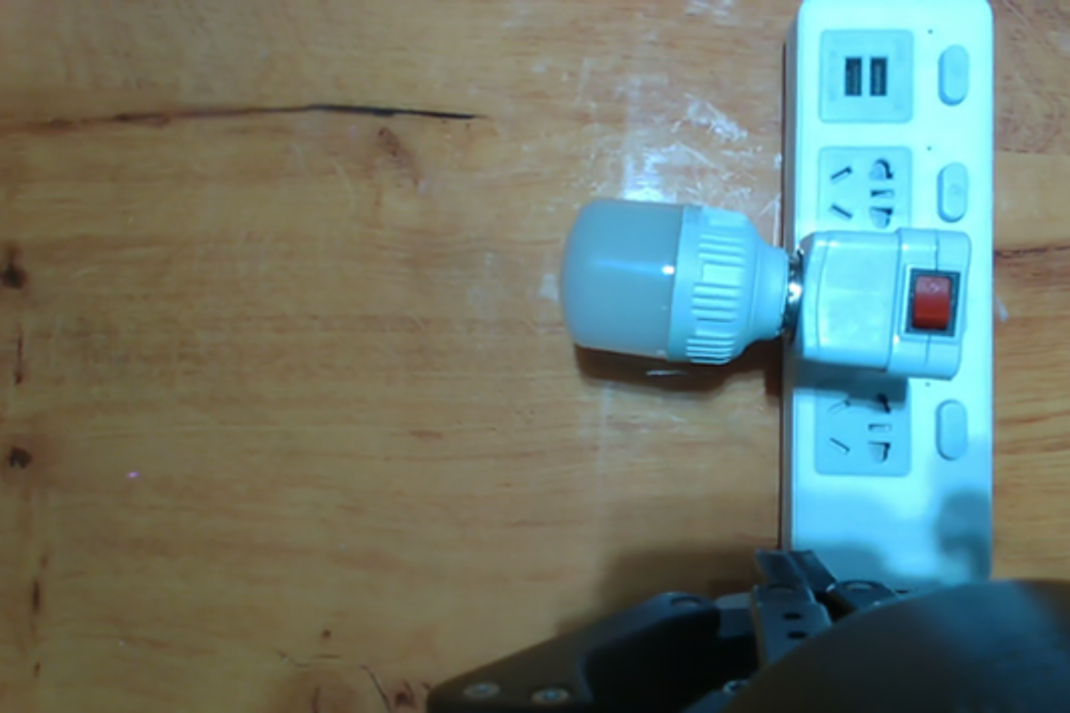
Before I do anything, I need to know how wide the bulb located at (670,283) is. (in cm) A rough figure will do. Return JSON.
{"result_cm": 5}
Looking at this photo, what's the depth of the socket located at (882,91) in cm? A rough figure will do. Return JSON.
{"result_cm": 32}
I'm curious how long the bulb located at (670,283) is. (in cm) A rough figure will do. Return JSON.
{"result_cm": 7}
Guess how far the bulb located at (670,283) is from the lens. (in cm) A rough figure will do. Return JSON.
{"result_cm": 27}
